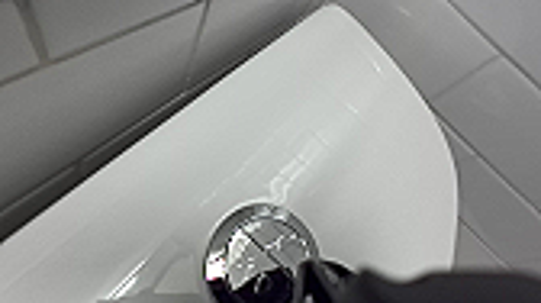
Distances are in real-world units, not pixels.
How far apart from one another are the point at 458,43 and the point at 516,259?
0.269m

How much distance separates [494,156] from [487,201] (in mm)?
61

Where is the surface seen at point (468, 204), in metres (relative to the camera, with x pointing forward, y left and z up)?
(0.349, -0.247, -0.056)

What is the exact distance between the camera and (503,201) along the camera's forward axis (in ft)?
1.056

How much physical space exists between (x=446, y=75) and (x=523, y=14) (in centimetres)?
7.4

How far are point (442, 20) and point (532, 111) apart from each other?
11.5cm

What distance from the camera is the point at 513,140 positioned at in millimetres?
283

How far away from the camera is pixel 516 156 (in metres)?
0.289

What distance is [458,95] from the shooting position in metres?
0.295

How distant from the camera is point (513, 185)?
30.7cm

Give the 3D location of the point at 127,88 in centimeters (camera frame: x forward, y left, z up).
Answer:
(19.1, 9.2, 4.7)

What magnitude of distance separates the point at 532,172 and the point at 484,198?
63mm

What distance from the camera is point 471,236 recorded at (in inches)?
14.44

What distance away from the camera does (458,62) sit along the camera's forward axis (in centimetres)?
28.0

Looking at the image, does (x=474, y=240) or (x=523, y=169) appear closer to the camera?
(x=523, y=169)

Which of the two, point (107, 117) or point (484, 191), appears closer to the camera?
point (107, 117)

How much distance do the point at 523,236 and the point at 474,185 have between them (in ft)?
0.246

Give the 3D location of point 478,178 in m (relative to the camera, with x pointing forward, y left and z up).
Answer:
(0.331, -0.245, -0.023)

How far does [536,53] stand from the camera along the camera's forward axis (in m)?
0.238

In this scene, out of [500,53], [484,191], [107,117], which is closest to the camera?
[107,117]

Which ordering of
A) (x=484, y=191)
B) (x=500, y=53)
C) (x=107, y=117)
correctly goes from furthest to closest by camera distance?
(x=484, y=191) → (x=500, y=53) → (x=107, y=117)

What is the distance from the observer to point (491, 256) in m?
0.363
